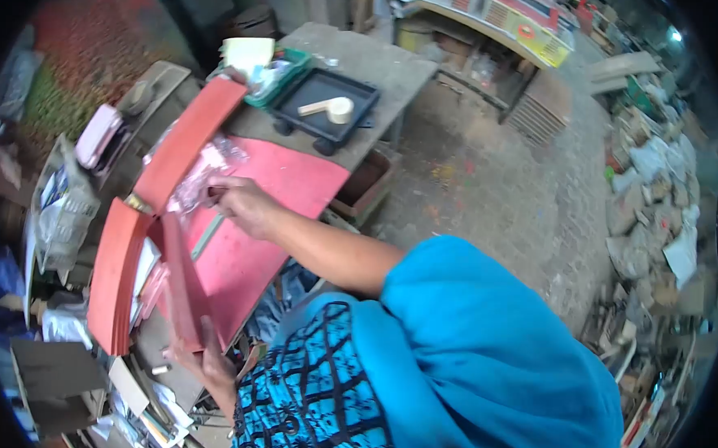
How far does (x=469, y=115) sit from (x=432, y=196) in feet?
2.216

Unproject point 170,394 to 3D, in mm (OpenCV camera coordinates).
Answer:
(-551, 504, 441)

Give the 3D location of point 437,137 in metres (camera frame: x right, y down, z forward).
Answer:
(0.478, -0.529, 1.406)

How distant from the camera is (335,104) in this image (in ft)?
1.917

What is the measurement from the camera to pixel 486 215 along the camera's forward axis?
127.7 cm

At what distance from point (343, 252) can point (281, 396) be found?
166mm

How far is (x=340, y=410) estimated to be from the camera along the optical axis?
0.425 feet

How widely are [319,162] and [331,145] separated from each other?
55 mm

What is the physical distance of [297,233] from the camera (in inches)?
11.14

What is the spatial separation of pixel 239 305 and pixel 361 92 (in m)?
0.617

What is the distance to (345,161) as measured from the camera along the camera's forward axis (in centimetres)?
61.0

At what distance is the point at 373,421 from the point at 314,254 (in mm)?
198

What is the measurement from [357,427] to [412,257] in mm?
167

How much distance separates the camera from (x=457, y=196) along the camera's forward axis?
1.315 metres

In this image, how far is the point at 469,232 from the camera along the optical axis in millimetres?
1270

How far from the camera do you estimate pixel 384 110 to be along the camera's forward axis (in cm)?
65.8

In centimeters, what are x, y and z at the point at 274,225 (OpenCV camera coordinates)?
(-10.0, 0.2, 28.6)

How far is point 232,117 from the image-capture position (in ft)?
2.370
